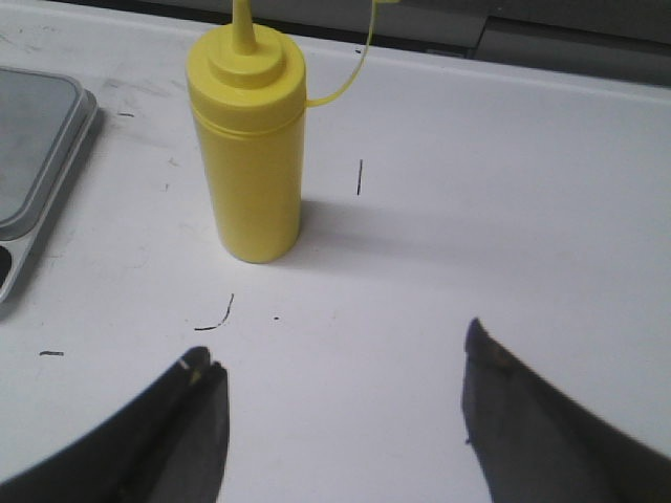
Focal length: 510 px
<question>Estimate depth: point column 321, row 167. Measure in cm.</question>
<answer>43.9cm</answer>
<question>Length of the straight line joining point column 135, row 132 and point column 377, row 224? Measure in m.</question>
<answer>0.219m</answer>
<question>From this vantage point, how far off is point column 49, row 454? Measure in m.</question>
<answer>0.310m</answer>
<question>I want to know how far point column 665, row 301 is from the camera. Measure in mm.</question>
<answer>398mm</answer>
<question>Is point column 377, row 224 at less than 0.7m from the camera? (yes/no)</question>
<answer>yes</answer>
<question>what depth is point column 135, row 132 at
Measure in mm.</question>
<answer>438mm</answer>
